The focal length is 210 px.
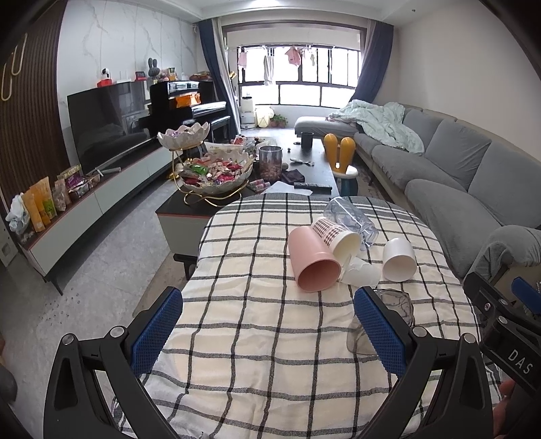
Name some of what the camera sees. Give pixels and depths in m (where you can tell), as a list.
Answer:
- clear tumbler [352, 216]
- check-patterned cup [338, 235]: 0.348 m
- small white paper cup [360, 274]: 0.311 m
- pink cup [313, 263]
- smoky glass cup [403, 305]

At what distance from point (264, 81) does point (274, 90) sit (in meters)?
0.388

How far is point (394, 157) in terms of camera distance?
4.131 ft

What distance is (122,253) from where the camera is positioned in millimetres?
1109

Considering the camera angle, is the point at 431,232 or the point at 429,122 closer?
the point at 431,232

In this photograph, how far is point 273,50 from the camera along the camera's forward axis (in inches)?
121.09

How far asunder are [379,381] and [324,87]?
16.108ft

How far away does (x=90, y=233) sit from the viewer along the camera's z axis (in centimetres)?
106.5

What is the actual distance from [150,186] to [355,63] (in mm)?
4551

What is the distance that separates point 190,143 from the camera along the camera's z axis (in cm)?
61.9

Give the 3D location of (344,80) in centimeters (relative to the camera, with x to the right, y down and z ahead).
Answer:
(163.8, -323.2, 342.4)

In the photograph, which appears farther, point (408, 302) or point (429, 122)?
point (429, 122)

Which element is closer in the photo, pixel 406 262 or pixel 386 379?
pixel 386 379

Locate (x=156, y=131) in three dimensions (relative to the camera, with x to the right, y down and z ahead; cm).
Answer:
(-133.7, -117.0, 203.3)

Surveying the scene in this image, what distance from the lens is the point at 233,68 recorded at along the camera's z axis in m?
3.262

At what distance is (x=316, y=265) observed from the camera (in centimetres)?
34.6

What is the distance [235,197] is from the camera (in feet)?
2.559

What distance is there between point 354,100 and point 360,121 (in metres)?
0.740
